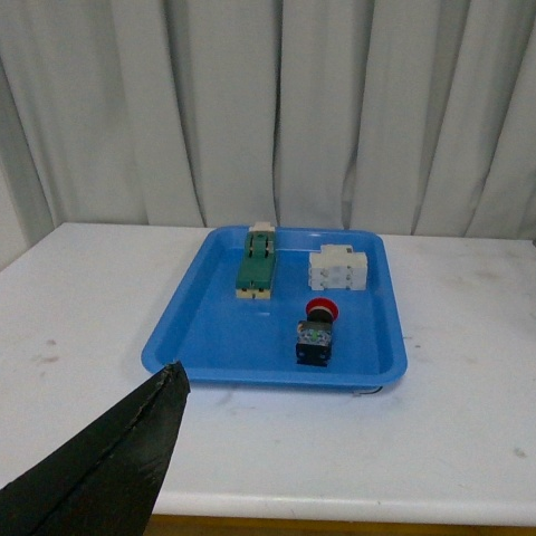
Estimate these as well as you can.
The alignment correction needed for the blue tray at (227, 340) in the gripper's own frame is 4 inches to the left and 10 inches down.
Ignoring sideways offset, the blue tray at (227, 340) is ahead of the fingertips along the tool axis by 13 inches.
